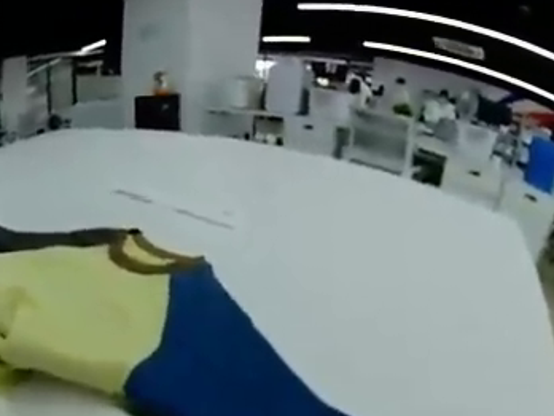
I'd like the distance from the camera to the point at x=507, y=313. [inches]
12.8 inches

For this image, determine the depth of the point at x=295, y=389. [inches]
7.9 inches

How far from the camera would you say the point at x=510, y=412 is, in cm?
18.9 centimeters

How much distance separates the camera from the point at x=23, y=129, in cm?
430.6 centimeters

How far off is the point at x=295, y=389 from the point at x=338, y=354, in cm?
6.1 centimeters

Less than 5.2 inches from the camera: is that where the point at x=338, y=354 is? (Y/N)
N

